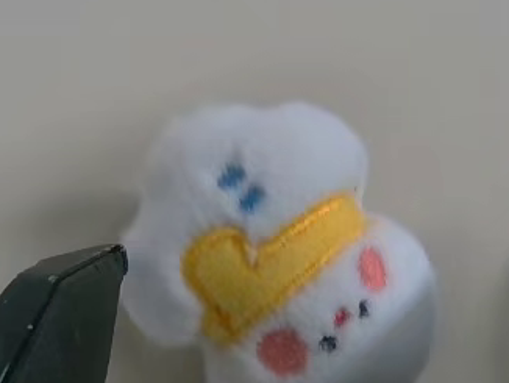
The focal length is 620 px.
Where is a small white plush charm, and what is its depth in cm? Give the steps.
Pixel: (280, 282)
Endpoints: (161, 342), (378, 216)
Size in the image = √((378 − 161)² + (342 − 216)²) = 251 px
Real size ≈ 4.7 cm
Depth = focal length × real size ÷ size in the image = 620 × 4.7 ÷ 251 = 11.6 cm
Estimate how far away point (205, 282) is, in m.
0.11
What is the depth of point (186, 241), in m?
0.11
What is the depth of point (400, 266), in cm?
11.3
